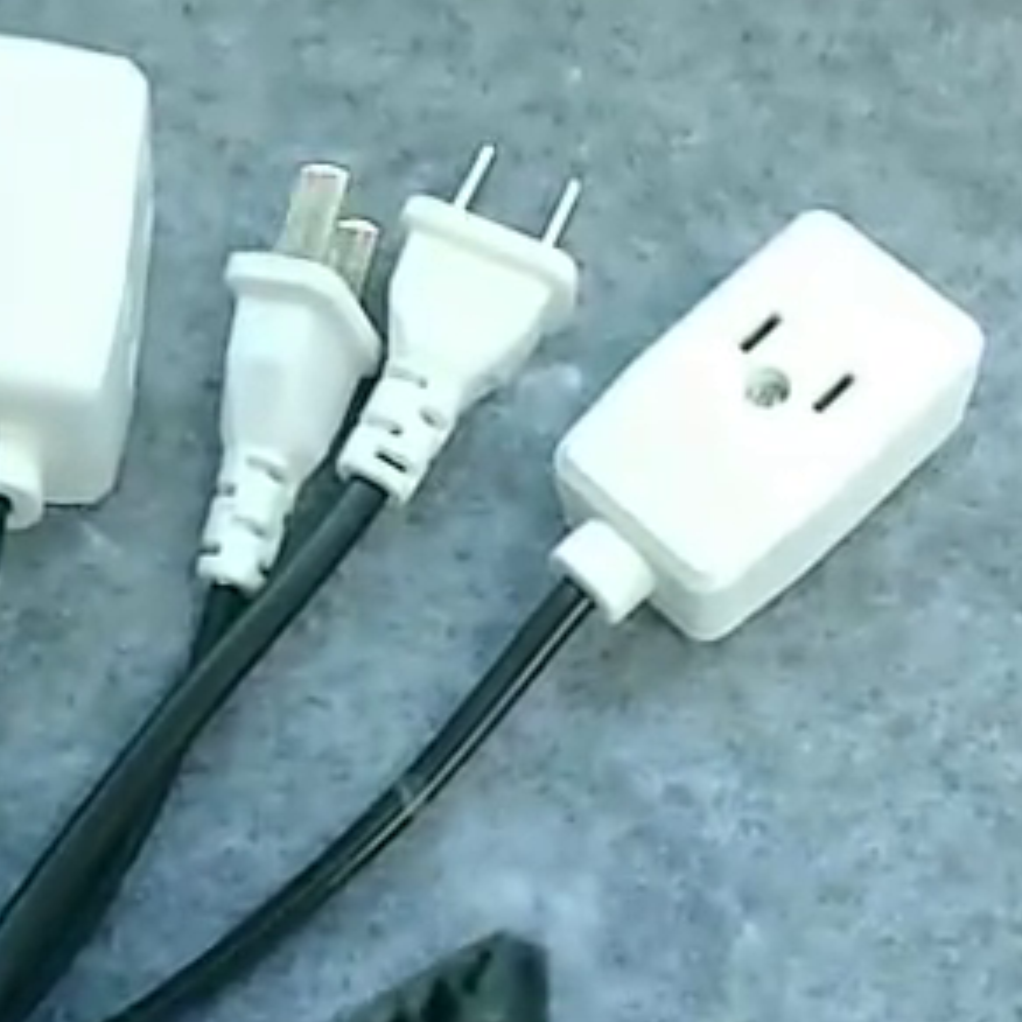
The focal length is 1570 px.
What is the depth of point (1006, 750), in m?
0.189
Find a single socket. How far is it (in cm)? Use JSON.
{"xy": [764, 411], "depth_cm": 18.1}
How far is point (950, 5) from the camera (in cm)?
23.5
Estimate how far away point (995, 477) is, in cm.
20.4
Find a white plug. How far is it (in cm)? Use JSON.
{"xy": [474, 271], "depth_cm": 19.7}
